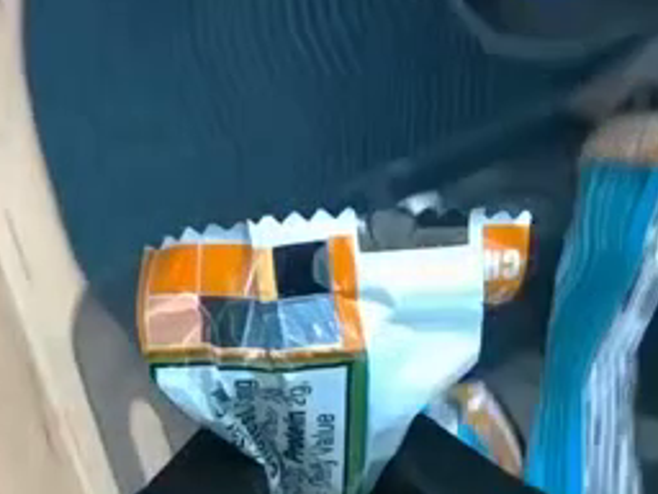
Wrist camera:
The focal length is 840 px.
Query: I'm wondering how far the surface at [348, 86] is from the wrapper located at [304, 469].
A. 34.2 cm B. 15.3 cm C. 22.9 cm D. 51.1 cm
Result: C
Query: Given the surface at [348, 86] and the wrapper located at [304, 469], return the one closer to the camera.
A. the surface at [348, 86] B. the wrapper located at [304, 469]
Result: B
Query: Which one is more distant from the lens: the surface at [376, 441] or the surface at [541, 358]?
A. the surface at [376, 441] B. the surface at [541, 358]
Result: B
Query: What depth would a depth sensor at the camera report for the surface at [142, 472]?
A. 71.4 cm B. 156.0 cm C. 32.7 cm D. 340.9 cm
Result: C
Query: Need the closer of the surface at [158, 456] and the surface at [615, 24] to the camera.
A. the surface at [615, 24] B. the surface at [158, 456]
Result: A
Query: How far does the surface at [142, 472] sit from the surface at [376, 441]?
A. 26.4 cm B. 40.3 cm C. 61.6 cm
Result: A
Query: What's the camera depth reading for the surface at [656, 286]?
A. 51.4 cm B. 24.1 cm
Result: B
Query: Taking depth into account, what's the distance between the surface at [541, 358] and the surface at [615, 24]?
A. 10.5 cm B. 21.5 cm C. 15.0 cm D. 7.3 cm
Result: A
